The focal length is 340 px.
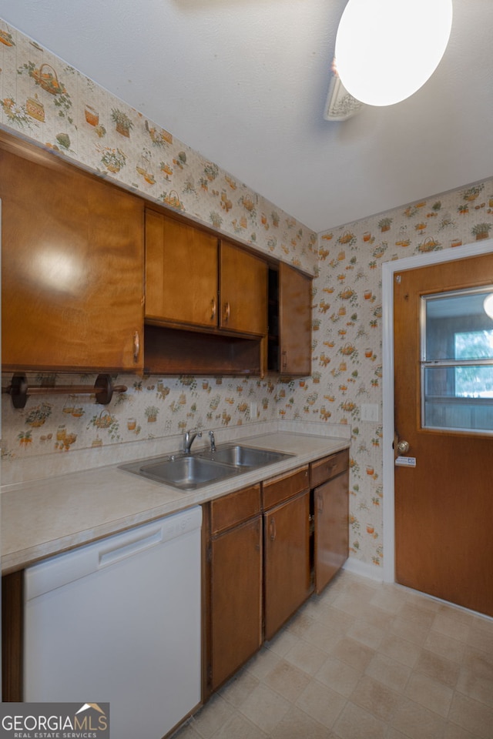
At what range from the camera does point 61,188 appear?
1224 millimetres

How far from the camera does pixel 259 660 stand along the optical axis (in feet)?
5.52

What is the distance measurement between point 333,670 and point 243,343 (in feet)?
6.08

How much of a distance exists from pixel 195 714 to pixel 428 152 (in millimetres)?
2813

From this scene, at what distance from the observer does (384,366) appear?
2.35m

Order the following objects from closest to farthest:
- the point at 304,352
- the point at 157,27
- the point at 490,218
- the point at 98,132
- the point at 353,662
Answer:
the point at 157,27 < the point at 98,132 < the point at 353,662 < the point at 490,218 < the point at 304,352

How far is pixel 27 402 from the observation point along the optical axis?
1445mm

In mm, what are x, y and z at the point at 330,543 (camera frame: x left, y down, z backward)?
(-556, 1144, -2238)

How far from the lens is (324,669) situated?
1633 millimetres

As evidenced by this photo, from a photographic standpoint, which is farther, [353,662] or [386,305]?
[386,305]

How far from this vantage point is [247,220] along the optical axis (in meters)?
2.06

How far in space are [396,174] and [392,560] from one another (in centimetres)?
247

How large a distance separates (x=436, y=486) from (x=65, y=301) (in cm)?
230

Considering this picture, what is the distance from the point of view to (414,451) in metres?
2.24

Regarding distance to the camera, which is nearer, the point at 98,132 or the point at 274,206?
the point at 98,132

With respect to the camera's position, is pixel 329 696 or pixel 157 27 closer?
pixel 157 27

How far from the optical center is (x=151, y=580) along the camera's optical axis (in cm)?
117

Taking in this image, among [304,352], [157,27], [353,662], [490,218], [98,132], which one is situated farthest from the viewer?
[304,352]

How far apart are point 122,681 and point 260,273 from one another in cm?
206

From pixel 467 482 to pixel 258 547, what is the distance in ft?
4.44

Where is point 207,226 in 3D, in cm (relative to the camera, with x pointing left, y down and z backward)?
(21, -76, -182)

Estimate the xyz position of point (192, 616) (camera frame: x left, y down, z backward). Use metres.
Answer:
(0.21, 0.95, -1.31)

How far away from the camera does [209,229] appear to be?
185 centimetres
